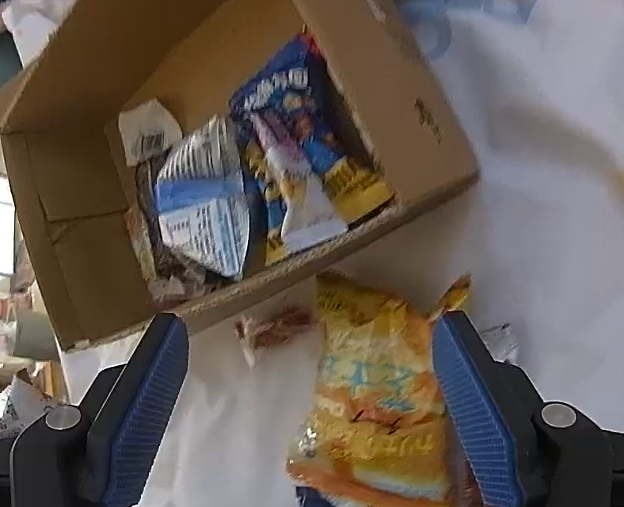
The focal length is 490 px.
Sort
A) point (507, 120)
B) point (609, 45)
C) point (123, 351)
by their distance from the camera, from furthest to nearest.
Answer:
point (123, 351), point (507, 120), point (609, 45)

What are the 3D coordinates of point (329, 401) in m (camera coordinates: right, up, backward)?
(0.008, -0.063, -0.201)

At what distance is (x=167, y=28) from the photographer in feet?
0.965

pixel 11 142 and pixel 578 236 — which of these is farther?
pixel 11 142

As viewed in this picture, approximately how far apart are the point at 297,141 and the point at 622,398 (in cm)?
19.4

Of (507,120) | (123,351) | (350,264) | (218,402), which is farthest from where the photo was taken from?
(123,351)

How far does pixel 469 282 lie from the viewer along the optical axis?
0.208 meters

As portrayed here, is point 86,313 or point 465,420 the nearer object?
point 465,420

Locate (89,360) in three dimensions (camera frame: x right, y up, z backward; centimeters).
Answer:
(-23.9, -12.0, -48.2)

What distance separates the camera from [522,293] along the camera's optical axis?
19.6 cm

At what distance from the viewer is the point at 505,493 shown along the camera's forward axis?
0.069 metres

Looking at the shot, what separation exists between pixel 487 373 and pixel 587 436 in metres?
0.025

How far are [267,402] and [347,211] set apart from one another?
0.429ft

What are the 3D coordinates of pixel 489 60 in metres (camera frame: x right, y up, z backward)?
(0.089, 0.094, -0.218)

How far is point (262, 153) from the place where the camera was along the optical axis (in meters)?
0.262

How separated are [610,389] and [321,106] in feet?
0.637

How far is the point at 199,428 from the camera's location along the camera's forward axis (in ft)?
1.088

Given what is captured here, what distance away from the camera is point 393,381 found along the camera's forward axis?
0.200 m

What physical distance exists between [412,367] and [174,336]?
124mm

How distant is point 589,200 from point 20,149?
1.247ft

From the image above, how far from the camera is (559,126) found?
18.5 cm

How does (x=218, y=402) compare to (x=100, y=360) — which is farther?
(x=100, y=360)

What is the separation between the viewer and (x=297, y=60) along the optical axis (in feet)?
0.819
